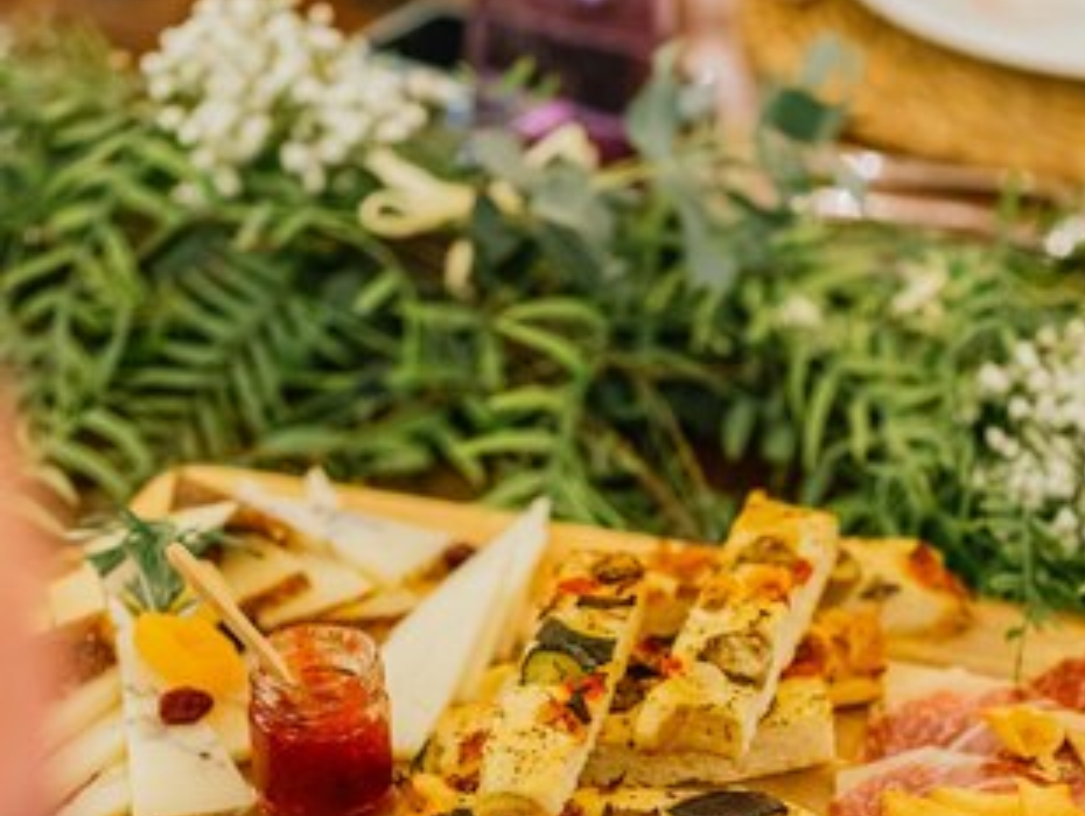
Estimate how far the white cheese slice at (x=460, y=628) lies from the flower sprig at (x=278, y=92) in the physical scene. Round it. Answer in a sentence. The distance separating the flower sprig at (x=278, y=92) and the white cheese slice at (x=460, y=628) is roughly 0.3m.
